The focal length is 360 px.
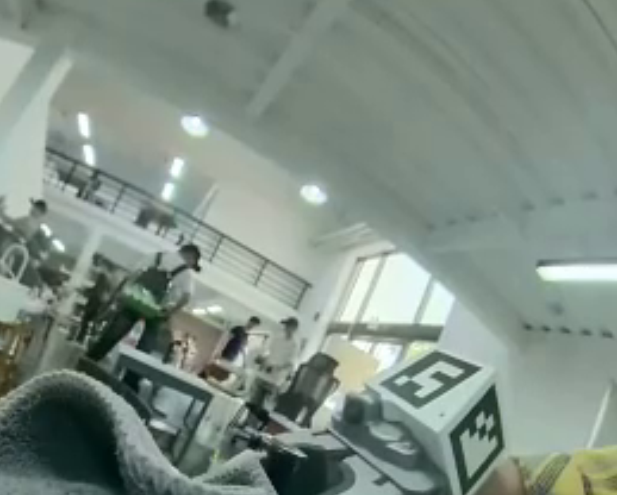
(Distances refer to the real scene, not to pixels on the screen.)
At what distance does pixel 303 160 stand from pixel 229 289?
2442mm

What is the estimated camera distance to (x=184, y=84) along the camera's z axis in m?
2.775

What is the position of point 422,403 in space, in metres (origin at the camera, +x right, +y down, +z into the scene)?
(0.074, 0.089, 0.215)

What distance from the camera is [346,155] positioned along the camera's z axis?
3.253 meters

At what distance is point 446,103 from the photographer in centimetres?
241.2

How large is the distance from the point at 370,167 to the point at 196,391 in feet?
7.510

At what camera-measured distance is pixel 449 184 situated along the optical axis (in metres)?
3.069

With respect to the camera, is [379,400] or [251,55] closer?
[379,400]

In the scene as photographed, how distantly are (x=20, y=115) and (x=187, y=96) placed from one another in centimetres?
121.1

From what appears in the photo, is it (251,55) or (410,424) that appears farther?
(251,55)

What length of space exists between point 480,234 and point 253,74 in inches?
83.35

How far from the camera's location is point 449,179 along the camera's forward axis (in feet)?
9.912

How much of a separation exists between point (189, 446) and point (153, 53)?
295.3 centimetres

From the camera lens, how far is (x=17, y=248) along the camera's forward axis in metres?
2.031

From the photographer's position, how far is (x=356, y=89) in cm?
258.1

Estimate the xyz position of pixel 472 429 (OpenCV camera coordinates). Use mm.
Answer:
(104, 98, 201)

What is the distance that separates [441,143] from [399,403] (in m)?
2.778

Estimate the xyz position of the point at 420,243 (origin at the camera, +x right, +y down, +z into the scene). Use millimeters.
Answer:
(1043, -59, 3656)

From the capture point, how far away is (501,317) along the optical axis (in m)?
4.267

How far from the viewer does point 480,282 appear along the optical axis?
4.059m
